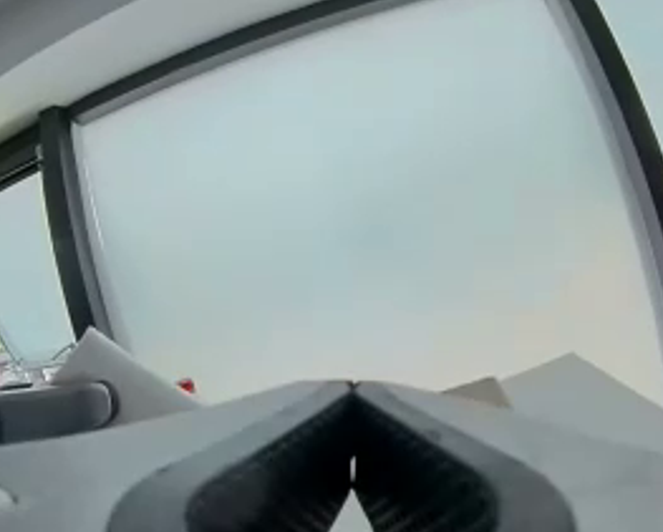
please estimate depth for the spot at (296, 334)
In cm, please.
107.9 cm
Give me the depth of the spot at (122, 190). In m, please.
1.098 m
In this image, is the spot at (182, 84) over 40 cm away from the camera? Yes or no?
yes
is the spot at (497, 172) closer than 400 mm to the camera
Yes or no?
no
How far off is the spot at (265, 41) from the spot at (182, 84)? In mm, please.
296 mm
